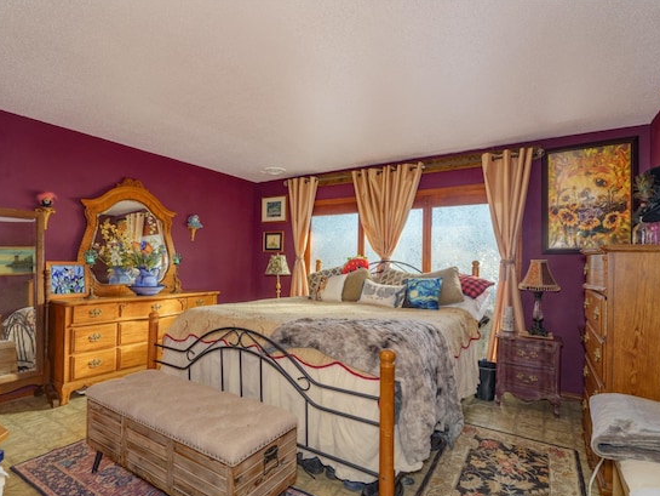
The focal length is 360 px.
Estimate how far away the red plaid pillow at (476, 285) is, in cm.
359.4
